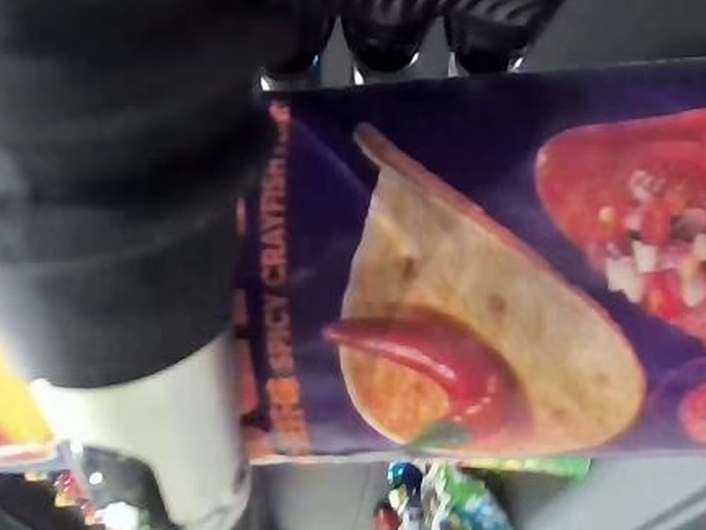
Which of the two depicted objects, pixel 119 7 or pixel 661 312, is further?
pixel 661 312

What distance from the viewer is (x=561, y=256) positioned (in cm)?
8.0

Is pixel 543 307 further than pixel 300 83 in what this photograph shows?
No

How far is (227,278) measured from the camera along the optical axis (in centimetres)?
6.5

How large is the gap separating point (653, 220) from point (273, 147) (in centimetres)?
5.8

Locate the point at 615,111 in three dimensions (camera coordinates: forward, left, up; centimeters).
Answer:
(8.2, -4.1, 2.4)

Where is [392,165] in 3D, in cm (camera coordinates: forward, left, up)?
(8.0, -0.6, 1.6)

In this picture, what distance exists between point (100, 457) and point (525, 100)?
85 mm

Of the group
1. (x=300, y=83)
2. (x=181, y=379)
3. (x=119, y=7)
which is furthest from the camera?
(x=300, y=83)

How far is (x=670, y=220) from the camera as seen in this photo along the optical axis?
7.9cm

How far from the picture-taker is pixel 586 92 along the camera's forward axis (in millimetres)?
84

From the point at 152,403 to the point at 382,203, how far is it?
45 millimetres

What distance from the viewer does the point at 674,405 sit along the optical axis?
0.086m

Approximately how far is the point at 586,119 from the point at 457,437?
0.056 metres

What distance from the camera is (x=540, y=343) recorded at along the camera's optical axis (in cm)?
8.2

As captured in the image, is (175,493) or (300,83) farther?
(300,83)

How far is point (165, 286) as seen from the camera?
0.056m

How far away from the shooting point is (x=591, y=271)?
8.0 centimetres

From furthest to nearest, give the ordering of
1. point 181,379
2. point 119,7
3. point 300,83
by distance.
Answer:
point 300,83
point 181,379
point 119,7

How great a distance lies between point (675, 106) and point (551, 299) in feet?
0.117

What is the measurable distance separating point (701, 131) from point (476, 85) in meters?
0.034

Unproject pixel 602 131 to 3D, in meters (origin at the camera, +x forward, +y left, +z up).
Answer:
(0.081, -0.039, 0.021)

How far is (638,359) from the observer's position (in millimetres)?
84
